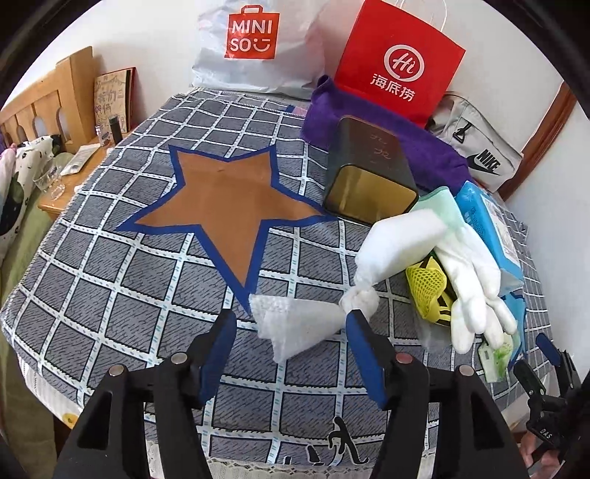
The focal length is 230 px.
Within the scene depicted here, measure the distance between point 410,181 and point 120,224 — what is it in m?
0.26

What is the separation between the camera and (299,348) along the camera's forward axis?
0.447ft

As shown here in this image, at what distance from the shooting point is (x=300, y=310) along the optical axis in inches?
5.46

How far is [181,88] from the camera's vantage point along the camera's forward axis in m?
0.44

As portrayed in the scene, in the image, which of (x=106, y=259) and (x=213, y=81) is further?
(x=213, y=81)

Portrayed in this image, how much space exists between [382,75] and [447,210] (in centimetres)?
32.2

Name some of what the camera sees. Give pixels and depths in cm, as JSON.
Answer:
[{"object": "brown star", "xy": [229, 192], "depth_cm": 19.8}, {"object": "checked bedcover", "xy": [111, 280], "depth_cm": 12.9}, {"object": "crumpled white tissue wad", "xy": [295, 324], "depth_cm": 13.5}]

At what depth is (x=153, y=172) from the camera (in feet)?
0.62

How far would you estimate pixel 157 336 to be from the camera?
12.4cm

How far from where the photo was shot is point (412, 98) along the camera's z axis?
0.34 metres

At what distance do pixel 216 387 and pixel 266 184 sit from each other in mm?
186

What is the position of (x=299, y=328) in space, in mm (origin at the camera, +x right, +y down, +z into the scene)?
(5, 45, 136)

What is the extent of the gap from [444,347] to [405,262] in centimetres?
10.0

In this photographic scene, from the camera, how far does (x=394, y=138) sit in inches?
8.89

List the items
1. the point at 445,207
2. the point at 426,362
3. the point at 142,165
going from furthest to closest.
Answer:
the point at 445,207 → the point at 142,165 → the point at 426,362

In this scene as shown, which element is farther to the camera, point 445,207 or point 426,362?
point 445,207

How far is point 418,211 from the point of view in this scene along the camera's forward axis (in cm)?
17.3

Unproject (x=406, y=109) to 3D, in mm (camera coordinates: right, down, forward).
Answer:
(245, -313, 363)
